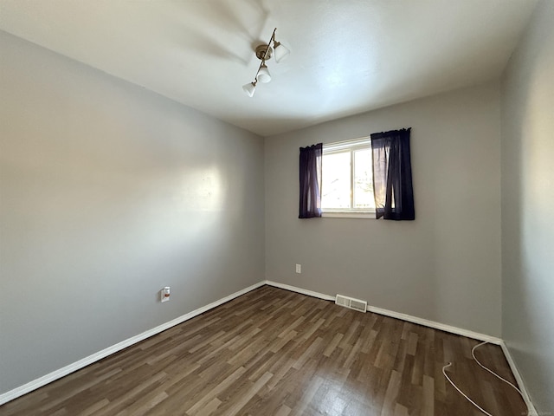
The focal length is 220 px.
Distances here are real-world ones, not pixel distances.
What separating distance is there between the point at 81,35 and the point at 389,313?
12.3 feet

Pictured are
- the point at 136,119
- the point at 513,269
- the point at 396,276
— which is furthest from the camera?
the point at 396,276

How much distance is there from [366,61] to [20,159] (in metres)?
2.66

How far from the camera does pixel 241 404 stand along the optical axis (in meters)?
1.43

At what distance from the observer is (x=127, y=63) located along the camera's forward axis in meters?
1.81

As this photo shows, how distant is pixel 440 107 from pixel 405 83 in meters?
0.53

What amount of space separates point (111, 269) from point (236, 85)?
2.05 m

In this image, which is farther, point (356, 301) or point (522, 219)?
point (356, 301)

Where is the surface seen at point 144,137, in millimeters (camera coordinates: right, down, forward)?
(-1326, -704, 2186)

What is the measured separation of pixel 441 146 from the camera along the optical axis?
2277 millimetres

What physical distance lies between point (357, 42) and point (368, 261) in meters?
2.25

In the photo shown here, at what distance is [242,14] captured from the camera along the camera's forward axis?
1345 millimetres

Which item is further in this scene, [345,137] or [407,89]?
[345,137]

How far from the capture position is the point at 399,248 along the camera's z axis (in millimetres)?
2518

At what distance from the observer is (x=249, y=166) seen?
3.44 meters

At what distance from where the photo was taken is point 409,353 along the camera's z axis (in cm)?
192

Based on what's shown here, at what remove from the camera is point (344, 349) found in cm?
200

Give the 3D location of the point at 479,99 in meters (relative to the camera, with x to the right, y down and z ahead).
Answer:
(1.94, -1.04, 2.10)

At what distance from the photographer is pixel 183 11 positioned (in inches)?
52.3

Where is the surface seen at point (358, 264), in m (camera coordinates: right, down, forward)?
(1.04, 0.72, 2.80)

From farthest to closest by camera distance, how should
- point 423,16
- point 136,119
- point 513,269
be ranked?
1. point 136,119
2. point 513,269
3. point 423,16

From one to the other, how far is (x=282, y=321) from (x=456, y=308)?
179 cm

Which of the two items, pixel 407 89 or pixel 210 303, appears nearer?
pixel 407 89
